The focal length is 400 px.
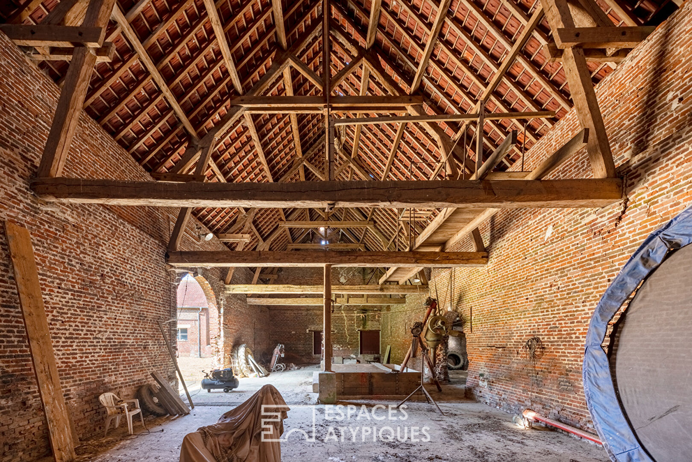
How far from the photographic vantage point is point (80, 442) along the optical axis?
5.59 metres

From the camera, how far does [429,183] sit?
5156 millimetres

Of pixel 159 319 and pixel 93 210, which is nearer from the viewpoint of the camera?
pixel 93 210

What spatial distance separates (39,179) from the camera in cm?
491

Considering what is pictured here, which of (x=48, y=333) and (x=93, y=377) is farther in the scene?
(x=93, y=377)

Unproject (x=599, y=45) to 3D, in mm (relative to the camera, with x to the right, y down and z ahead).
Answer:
(2961, -2167, 4699)

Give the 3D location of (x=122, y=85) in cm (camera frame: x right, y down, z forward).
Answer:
(-361, -235, 648)

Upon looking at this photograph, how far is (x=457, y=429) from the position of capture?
252 inches

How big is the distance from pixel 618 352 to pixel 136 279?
25.0ft

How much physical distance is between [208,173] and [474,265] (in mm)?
6933

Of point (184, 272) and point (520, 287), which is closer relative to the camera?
point (520, 287)

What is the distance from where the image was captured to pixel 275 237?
15.7m

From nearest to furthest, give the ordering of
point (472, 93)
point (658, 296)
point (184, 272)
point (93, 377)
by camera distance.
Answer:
point (658, 296)
point (93, 377)
point (472, 93)
point (184, 272)

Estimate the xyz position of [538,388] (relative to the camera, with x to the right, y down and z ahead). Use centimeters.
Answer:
(316, 258, 659)

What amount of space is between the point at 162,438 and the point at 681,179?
23.9ft

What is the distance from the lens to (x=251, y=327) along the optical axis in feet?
57.5

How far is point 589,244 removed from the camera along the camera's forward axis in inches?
218

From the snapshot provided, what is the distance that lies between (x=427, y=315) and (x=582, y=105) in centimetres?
694

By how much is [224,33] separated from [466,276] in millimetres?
7958

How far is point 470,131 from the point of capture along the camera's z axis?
324 inches

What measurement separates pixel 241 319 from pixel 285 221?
445 cm

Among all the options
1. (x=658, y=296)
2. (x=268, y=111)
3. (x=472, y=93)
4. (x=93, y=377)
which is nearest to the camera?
(x=658, y=296)

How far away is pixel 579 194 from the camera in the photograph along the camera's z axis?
4.82m
